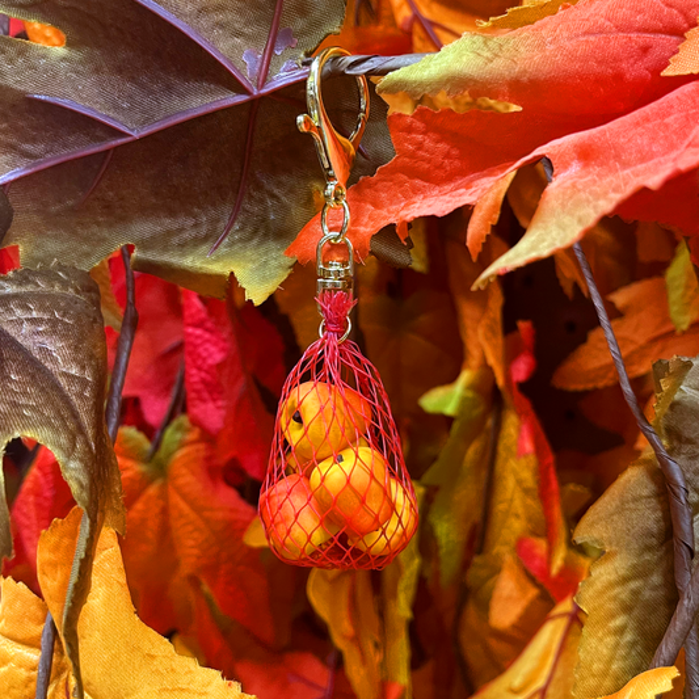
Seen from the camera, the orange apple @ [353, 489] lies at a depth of 9 inches.
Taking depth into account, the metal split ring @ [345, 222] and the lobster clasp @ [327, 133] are 1 inch apart.
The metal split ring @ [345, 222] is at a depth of 9 inches.
